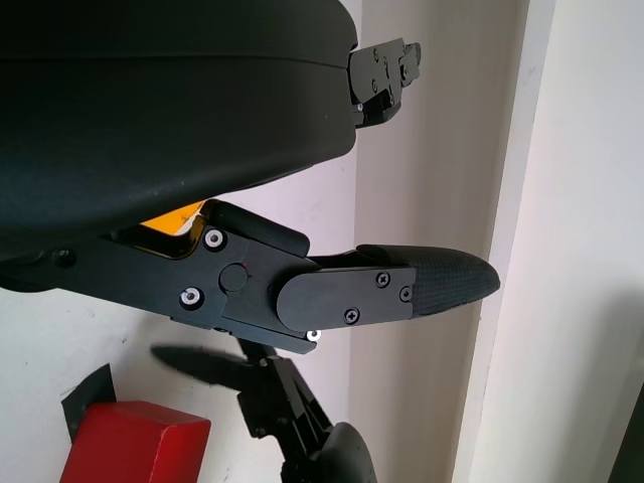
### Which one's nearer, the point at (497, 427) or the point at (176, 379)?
The point at (176, 379), I think.

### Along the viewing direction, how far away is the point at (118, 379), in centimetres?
About 19.6 centimeters.

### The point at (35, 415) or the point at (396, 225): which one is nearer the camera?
The point at (35, 415).

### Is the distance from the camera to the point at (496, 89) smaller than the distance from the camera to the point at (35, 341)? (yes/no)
No

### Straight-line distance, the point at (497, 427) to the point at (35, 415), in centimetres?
Close to 62.7 centimeters.

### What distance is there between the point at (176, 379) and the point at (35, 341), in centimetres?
9.7 centimeters

